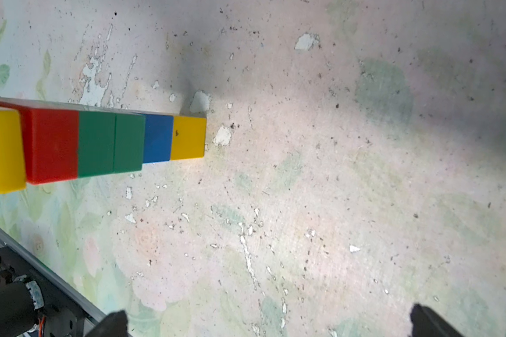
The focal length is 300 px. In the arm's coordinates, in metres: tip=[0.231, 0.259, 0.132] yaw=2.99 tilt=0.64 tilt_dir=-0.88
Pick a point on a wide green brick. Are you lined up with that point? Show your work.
Wide green brick: at (127, 122)
Going straight down, the gripper lands at: (349, 224)
Offset right in the image ≈ -0.106 m
Offset up in the image ≈ 0.062 m
Image right, in the arm's axes = (cos(yaw), sin(yaw)) = (cos(2.99), sin(2.99)) = (-0.989, 0.151)
Image up, in the arm's axes = (-sin(yaw), cos(yaw)) = (-0.151, -0.989)
Move = offset right × image right + offset up × image up = -0.106 × (-0.989, 0.151) + 0.062 × (-0.151, -0.989) = (0.095, -0.077) m
Goal = tip + move = (0.231, 0.259) + (0.095, -0.077) = (0.326, 0.182) m
Length of the move = √(0.095² + (-0.077)²) = 0.122 m
Lined up (within 0.02 m)? 0.122 ≥ 0.02, so no
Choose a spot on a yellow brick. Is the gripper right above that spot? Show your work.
Yellow brick: at (189, 128)
Going straight down, the gripper lands at: (349, 224)
Offset right in the image ≈ -0.121 m
Offset up in the image ≈ 0.060 m
Image right, in the arm's axes = (cos(yaw), sin(yaw)) = (cos(2.99), sin(2.99)) = (-0.989, 0.151)
Image up, in the arm's axes = (-sin(yaw), cos(yaw)) = (-0.151, -0.989)
Move = offset right × image right + offset up × image up = -0.121 × (-0.989, 0.151) + 0.060 × (-0.151, -0.989) = (0.111, -0.078) m
Goal = tip + move = (0.231, 0.259) + (0.111, -0.078) = (0.342, 0.181) m
Length of the move = √(0.111² + (-0.078)²) = 0.136 m
Lined up (within 0.02 m)? 0.136 ≥ 0.02, so no
